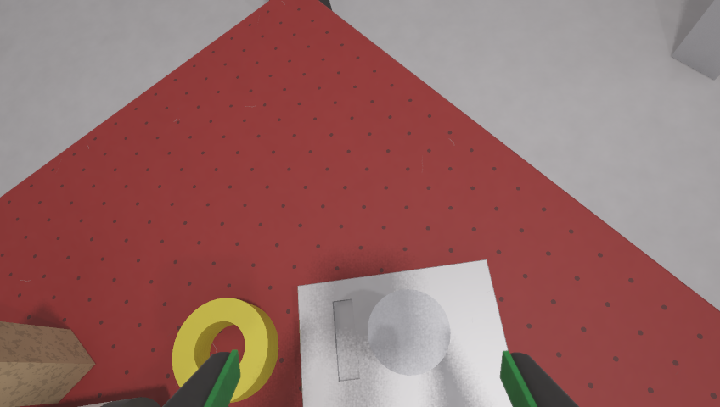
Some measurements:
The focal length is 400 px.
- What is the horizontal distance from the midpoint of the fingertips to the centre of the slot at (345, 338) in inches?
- around 1.4 inches
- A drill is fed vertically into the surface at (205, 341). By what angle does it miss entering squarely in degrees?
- around 90°
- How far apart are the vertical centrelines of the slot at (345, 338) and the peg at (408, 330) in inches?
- around 1.5 inches
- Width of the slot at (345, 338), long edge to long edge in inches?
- around 0.5 inches
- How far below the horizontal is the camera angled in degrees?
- around 66°
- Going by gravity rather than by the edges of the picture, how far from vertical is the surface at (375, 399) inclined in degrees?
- around 90°
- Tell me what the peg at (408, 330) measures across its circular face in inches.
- around 1.4 inches
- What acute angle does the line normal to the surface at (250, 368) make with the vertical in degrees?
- around 0°
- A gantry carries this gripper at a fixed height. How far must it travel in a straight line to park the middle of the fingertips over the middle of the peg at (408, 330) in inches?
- around 0.6 inches
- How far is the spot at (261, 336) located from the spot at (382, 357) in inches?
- around 3.9 inches
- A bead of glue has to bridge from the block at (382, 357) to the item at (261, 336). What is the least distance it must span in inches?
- around 0.8 inches
